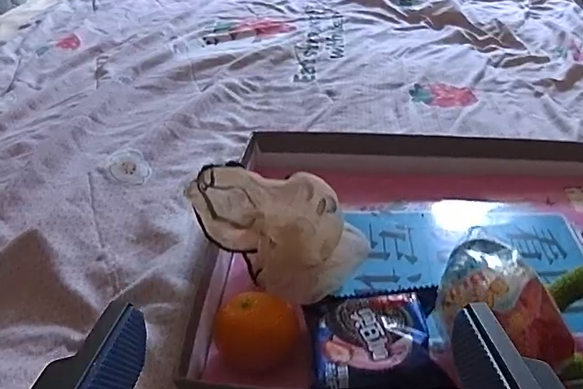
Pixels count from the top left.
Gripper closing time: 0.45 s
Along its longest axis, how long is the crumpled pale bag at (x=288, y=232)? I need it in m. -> About 0.081 m
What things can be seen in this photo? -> An orange fruit, a dark blue snack packet, a crumpled pale bag, a shiny colourful packet, a blue item with large characters and part of something green are in a shallow box on patterned fabric.
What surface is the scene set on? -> It is set on a wrinkled, pale pink fabric printed with strawberries, like a bedsheet.
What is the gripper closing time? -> 0.45 s
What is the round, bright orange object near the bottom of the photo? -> An orange fruit
